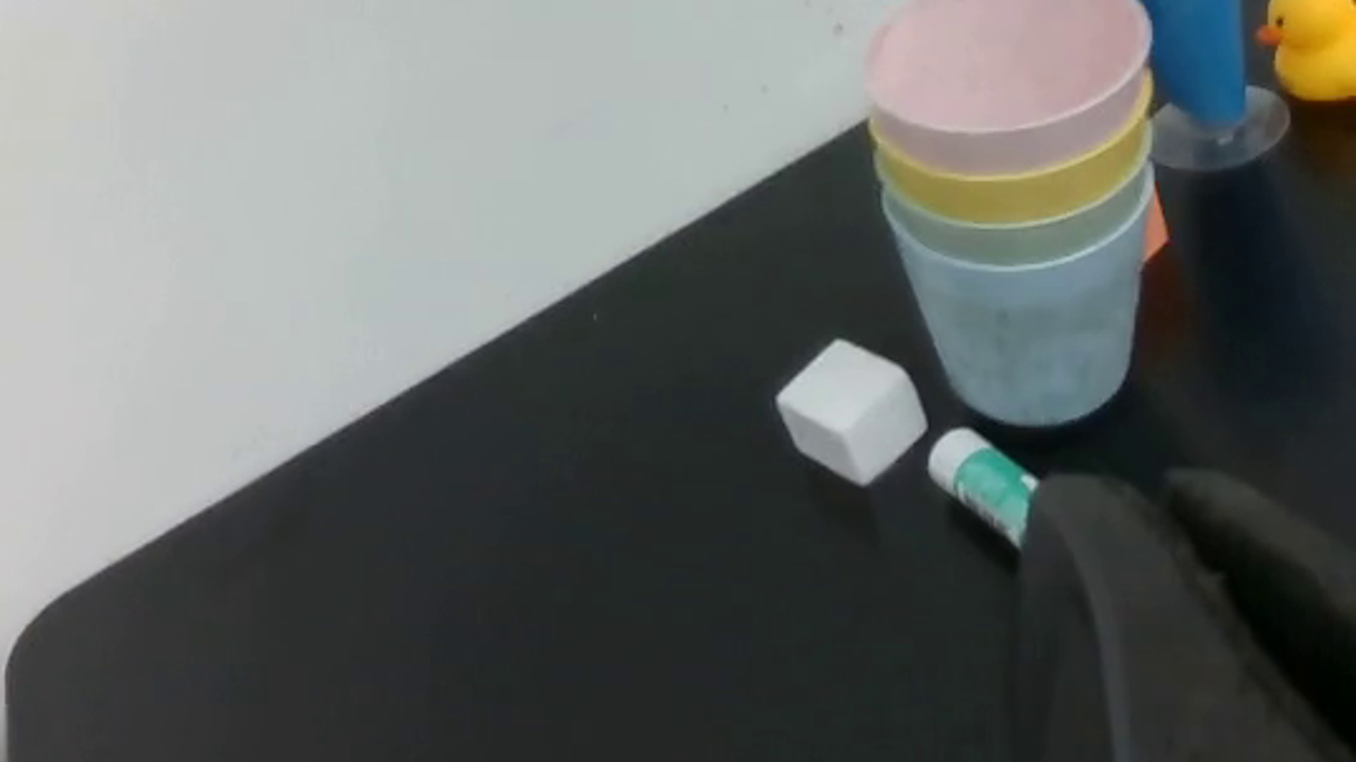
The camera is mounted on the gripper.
width check, the white cube at column 849, row 408 vs 0.1 meters: is it wider
Nope.
